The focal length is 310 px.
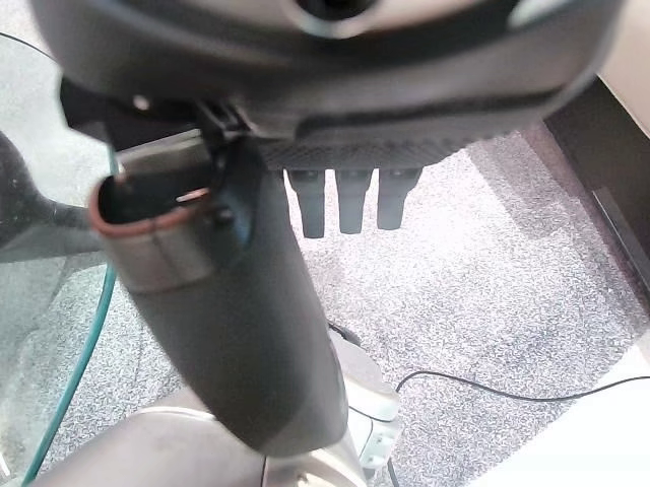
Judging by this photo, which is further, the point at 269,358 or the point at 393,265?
the point at 393,265

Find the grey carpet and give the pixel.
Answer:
[477, 254]

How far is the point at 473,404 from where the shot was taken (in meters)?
0.572

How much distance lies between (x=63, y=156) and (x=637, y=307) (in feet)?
3.965

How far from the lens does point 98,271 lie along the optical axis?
0.598 m

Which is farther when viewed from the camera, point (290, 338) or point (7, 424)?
point (7, 424)

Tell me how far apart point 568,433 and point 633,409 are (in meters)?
0.141

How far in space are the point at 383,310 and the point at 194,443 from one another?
1.623 ft

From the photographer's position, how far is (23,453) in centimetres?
54.5

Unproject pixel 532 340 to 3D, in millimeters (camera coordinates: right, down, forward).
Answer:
(402, 165, 590)

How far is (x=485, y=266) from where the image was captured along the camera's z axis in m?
0.609

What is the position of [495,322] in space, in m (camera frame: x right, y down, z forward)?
(0.331, 0.131, 0.594)

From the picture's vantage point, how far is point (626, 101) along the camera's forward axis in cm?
43.0

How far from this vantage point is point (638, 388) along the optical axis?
57.8 cm

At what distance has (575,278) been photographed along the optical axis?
1.990ft

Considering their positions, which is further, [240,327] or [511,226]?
[511,226]

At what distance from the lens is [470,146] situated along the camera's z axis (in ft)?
2.147

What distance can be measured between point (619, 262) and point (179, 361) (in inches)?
32.68
